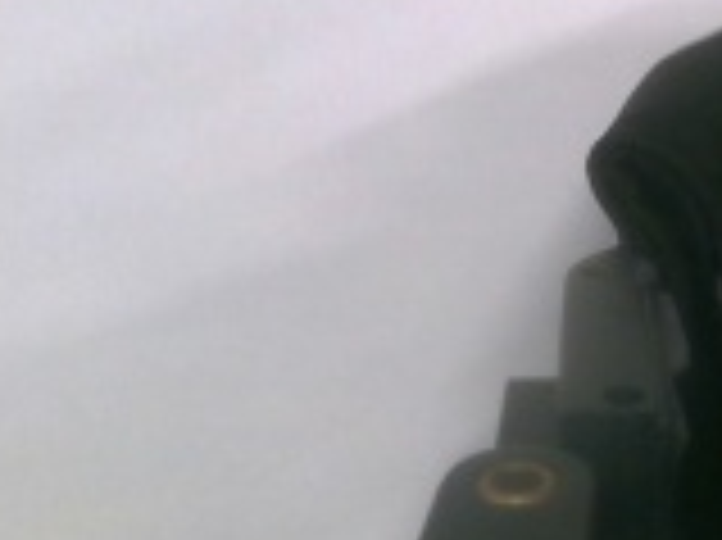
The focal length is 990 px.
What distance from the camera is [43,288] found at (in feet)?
0.422

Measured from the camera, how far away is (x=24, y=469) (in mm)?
122

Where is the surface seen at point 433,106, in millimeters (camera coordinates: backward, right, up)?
(-138, 10, 23)

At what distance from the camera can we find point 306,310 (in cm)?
12.9

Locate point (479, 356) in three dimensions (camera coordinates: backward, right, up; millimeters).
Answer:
(-128, 15, -11)

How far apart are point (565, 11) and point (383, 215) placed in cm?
4.3

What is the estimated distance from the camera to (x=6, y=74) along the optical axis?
0.449 ft

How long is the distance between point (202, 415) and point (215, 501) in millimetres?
10

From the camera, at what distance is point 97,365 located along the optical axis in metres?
0.126

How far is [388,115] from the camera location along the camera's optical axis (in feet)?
0.451

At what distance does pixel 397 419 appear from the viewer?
0.410 feet

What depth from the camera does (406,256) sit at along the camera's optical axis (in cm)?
13.1

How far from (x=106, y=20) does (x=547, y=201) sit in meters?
0.063

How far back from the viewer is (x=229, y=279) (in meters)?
0.130

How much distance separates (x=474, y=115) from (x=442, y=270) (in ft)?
0.076

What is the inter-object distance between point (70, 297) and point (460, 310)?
47mm

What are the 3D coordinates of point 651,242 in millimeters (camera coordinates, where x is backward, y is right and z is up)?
(-104, 32, 3)

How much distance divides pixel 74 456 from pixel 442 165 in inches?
2.25
